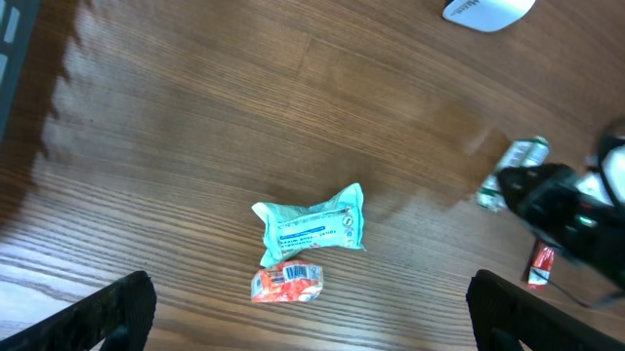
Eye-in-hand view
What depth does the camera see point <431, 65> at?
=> approximately 400 mm
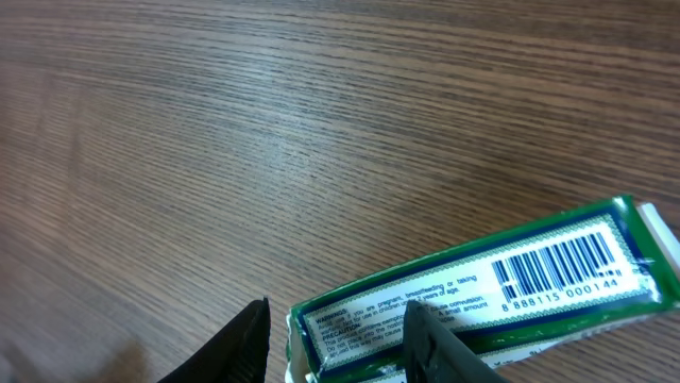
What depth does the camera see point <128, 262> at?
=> approximately 175 mm
